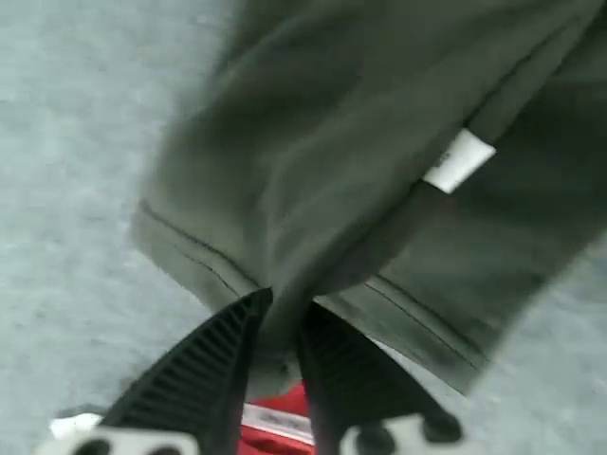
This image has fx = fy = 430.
Question: What's the depth to the point at (452, 15)? Report lengths in centimeters. Leave out the unit.
Answer: 14.9

Question: Guess how far the point at (68, 191) is from the lens. Report lengths in centimeters. Leave out the unit.
Answer: 22.5

Question: camera to the point at (316, 73) distance pls
Report lengths in centimeters. Leave out the unit.
Answer: 16.6

Question: Is the camera more than 10 centimeters away from the point at (85, 339)? Yes or no?
Answer: yes

Question: Determine whether the point at (8, 381) or the point at (341, 306) is closer to the camera.
Answer: point at (341, 306)

Question: Is the point at (498, 384) at less than 16 centimeters from the camera? Yes or no?
Answer: no

Question: If you measured straight from the point at (341, 306) to the point at (498, 384) with a ruler, what would you get? Report lengths in centimeters. Leave out the unit.
Answer: 8.2

Question: Quick check: how far is the point at (8, 381) from the point at (68, 191)? Report lengths in centimeters. Leave out the unit.
Answer: 14.6

